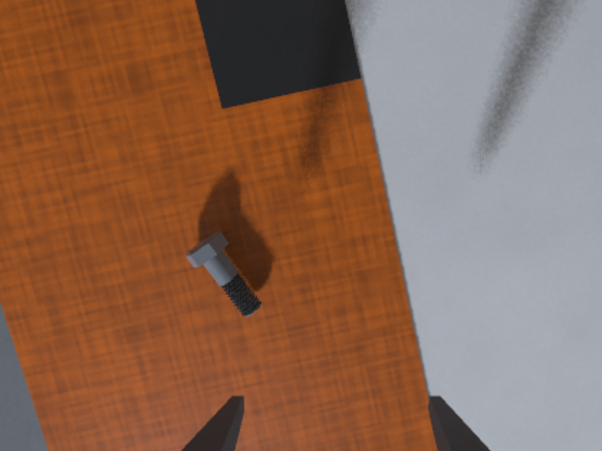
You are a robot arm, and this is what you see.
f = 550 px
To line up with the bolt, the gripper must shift left.
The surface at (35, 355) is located 82 millimeters from the end effector's fingertips.
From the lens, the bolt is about 134 millimeters away.
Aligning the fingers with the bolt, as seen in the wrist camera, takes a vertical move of 24 millimeters up.
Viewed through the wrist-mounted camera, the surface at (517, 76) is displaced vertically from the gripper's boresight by 71 millimeters up.
